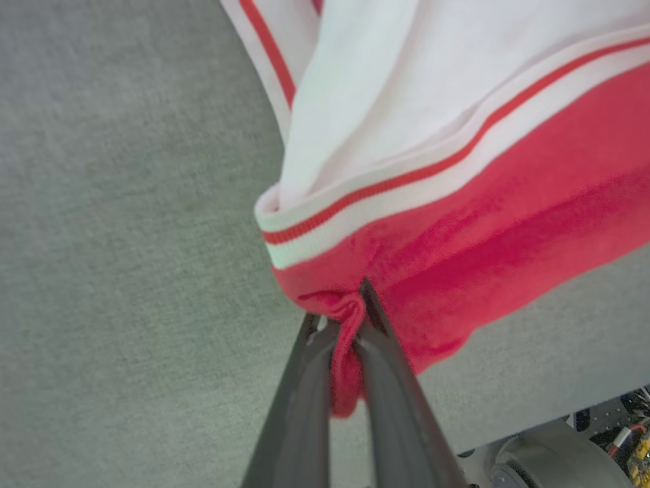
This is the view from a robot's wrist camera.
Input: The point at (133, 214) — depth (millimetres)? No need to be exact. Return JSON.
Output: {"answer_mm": 123}
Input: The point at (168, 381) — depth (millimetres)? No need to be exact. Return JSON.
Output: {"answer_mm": 142}
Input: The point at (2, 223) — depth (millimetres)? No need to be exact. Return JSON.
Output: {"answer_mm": 123}
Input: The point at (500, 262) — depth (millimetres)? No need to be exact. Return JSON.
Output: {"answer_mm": 122}
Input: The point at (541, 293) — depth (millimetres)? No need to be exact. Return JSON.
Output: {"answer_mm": 143}
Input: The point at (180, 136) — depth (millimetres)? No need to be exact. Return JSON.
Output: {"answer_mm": 118}
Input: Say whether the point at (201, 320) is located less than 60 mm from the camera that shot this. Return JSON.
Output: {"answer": false}
